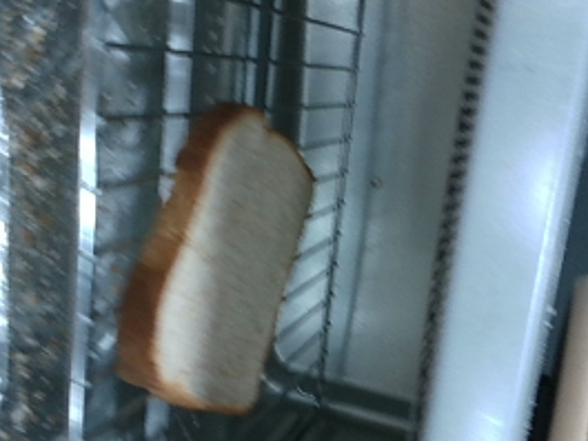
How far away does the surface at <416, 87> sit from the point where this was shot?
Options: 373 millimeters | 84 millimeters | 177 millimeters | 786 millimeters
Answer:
373 millimeters
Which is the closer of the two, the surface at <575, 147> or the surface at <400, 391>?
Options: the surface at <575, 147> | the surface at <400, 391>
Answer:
the surface at <575, 147>
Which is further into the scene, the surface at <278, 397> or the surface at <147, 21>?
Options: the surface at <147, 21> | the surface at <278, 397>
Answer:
the surface at <278, 397>
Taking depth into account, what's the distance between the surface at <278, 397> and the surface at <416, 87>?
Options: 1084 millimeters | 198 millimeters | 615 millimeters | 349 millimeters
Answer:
198 millimeters
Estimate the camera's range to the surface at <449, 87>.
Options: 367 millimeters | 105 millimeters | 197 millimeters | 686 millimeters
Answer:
367 millimeters
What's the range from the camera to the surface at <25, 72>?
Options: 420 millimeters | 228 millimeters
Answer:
228 millimeters
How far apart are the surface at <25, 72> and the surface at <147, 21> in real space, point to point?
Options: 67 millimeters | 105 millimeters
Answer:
67 millimeters
